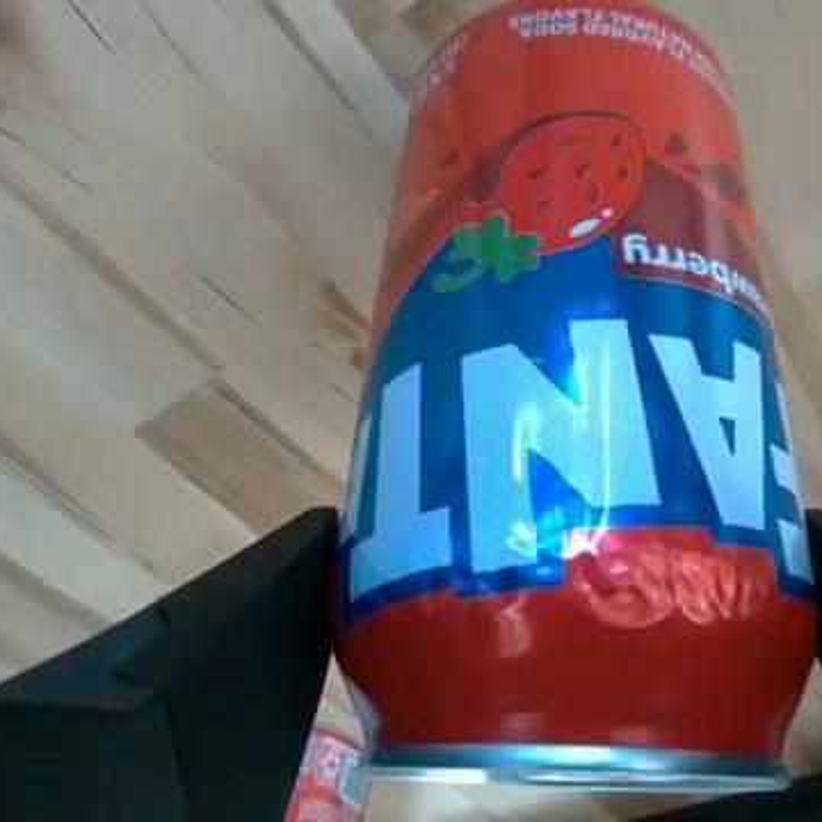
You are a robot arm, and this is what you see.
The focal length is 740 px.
- Could you tell me how far to the left or right the red cola can near column 578, row 583 is from the fingers?
- left 4 millimeters
- Camera-to-red cola can near column 578, row 583 range?
(a) 153 millimeters (b) 77 millimeters (c) 307 millimeters (d) 615 millimeters
- (b)
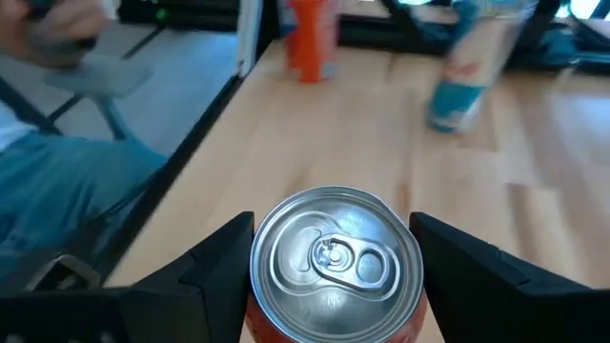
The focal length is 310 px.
- Could you tell me how far to the left or right the red can near column 337, row 265 is from the fingers?
- left 3 millimeters
- Camera-to-red can near column 337, row 265 range?
(a) 41 millimeters (b) 89 millimeters (c) 195 millimeters (d) 424 millimeters
- (b)
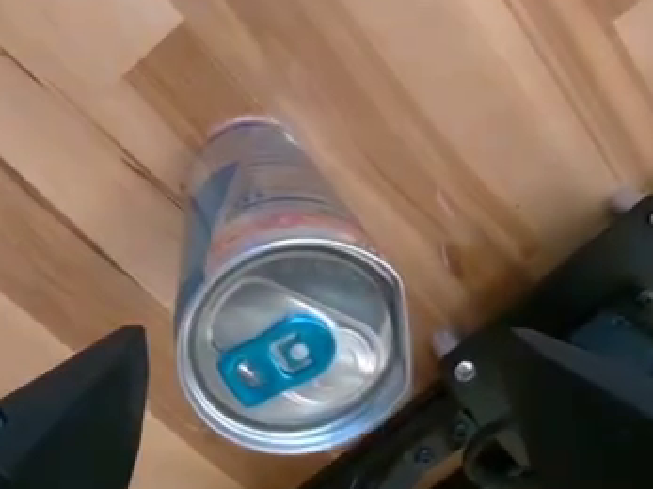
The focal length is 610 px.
- Could you tell me how far to the left or right the slim blue-and-silver can near column 290, row 305 is from the fingers?
- left 9 millimeters
- Camera-to-slim blue-and-silver can near column 290, row 305 range?
(a) 580 millimeters (b) 129 millimeters (c) 61 millimeters (d) 274 millimeters
- (b)
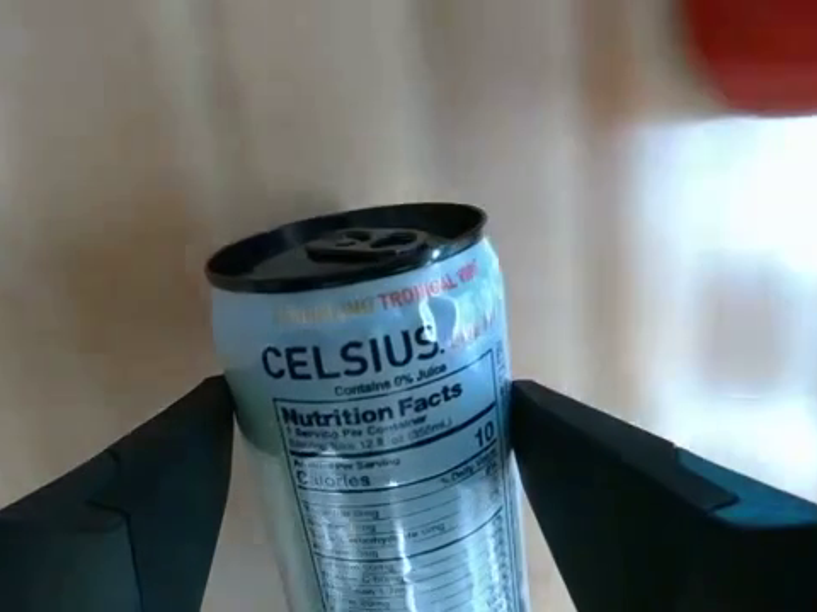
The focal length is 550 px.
- Could you tell me how far to the left or right the can near column 361, row 315 is from the fingers?
- left 6 millimeters
- Camera-to-can near column 361, row 315 range?
(a) 133 millimeters (b) 80 millimeters
- (b)
